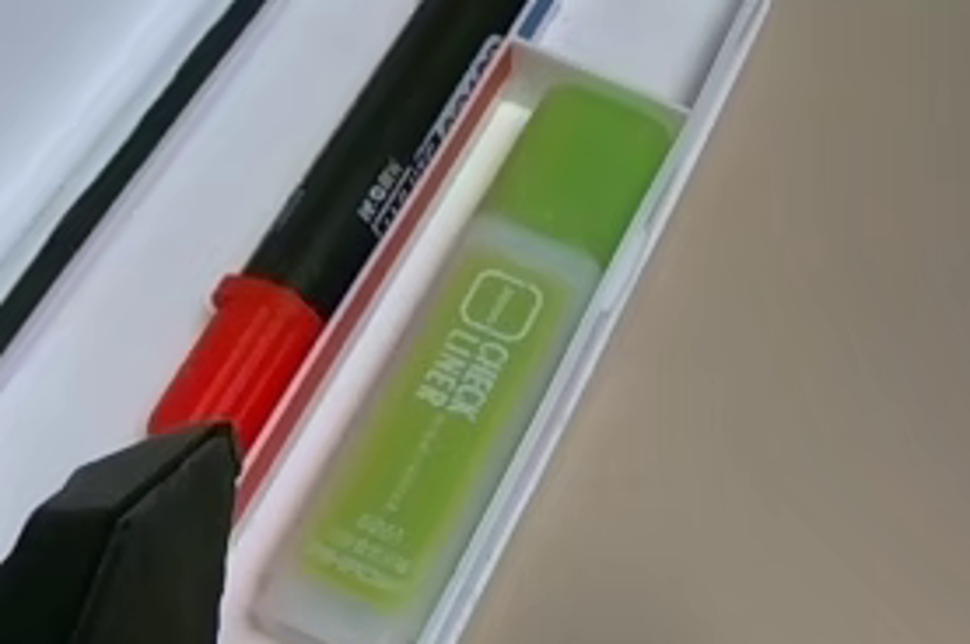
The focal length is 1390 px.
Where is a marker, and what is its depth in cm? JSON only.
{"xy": [271, 309], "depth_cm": 22.1}
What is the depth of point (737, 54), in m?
0.273
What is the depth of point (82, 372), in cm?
22.3
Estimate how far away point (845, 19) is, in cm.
29.5
